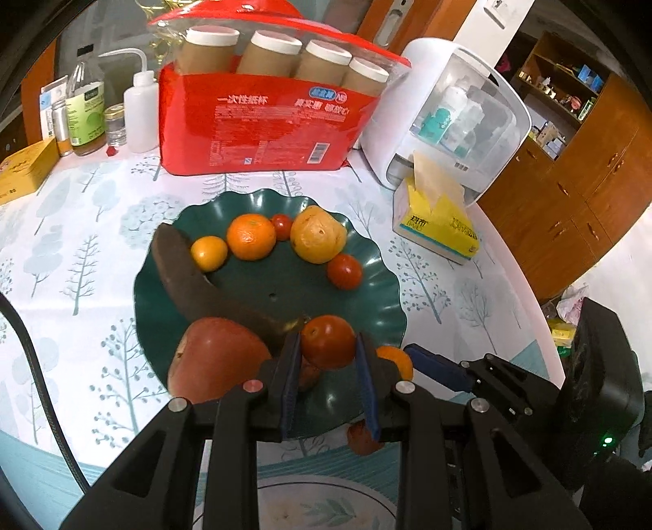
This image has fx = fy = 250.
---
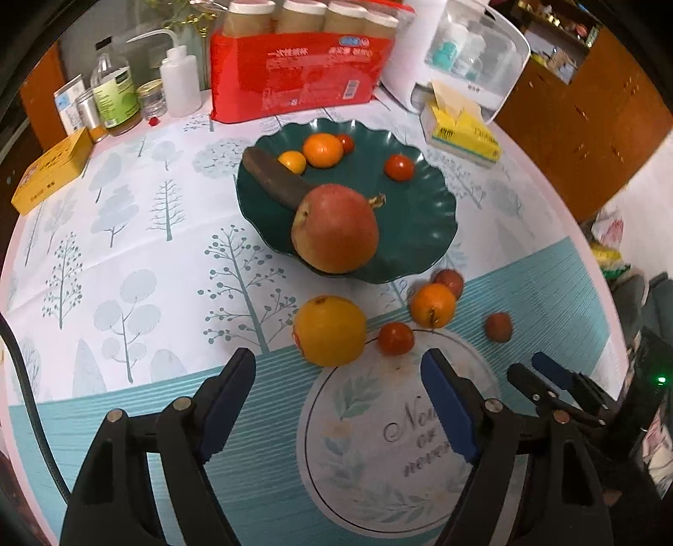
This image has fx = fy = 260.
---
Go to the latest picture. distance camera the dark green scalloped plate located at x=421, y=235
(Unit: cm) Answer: 25.8 centimeters
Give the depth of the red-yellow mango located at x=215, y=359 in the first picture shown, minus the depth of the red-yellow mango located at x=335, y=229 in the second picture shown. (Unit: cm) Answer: -5.8 centimeters
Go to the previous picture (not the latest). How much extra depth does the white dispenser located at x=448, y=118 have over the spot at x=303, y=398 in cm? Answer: 18.0 centimeters
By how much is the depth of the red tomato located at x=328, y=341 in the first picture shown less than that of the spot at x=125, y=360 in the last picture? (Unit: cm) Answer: 5.0 centimeters
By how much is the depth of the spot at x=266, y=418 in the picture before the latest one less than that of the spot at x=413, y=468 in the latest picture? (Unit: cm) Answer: 10.4 centimeters
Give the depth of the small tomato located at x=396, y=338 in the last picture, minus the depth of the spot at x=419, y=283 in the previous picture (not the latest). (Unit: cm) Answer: -10.8 centimeters
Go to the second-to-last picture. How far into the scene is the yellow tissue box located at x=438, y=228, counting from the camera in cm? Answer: 31.9 centimeters
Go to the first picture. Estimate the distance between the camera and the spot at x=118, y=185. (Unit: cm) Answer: 22.9 centimeters
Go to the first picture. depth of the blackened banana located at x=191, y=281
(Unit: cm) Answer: 16.8 centimeters
